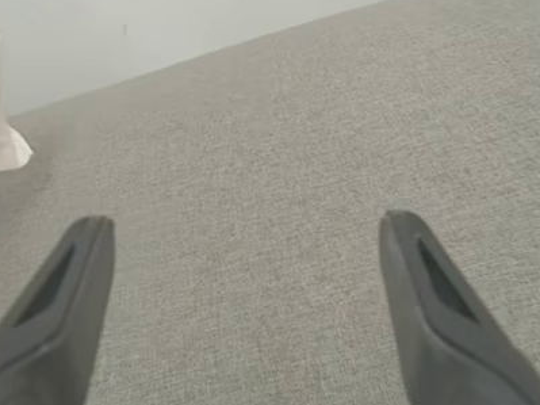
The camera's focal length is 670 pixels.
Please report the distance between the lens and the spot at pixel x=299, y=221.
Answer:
27.7 centimetres
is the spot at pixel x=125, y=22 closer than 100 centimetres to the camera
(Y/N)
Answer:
Y
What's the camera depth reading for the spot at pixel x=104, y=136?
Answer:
40.0 centimetres
